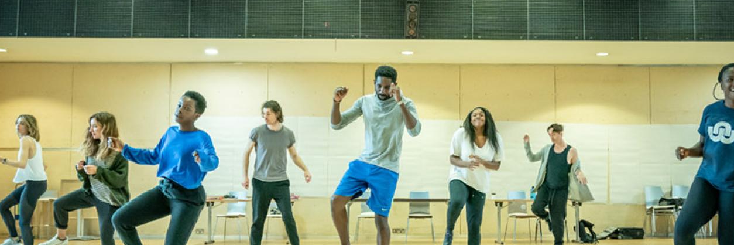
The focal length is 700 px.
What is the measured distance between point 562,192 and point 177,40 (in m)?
5.54

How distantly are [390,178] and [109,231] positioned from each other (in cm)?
208

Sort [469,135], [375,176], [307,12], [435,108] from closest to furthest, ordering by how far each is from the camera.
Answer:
[375,176], [469,135], [307,12], [435,108]

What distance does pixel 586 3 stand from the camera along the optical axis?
961cm

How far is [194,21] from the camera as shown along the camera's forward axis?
956cm

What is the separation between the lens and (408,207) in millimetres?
11659

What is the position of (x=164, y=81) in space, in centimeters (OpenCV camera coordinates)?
(-341, -69, 1178)

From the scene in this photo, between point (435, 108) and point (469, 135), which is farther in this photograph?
point (435, 108)

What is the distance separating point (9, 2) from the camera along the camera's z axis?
31.5 feet

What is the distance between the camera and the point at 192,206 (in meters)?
4.25

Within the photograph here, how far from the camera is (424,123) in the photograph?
38.5 ft

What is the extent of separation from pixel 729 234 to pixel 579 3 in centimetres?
607

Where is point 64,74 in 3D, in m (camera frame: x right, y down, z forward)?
(-5.10, -0.80, 11.80)

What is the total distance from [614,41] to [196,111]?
7.00 metres

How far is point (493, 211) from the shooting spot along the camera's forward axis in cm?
1160

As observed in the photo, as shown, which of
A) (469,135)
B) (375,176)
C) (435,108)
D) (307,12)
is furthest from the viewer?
(435,108)

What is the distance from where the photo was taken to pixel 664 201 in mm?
11318

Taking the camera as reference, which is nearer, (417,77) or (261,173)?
(261,173)

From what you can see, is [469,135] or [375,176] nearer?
[375,176]

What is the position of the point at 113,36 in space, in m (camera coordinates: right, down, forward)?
(-3.47, -1.18, 9.58)

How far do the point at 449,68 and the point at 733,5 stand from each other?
436cm

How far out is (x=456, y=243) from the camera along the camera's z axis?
10428mm

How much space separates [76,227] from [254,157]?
3.07m
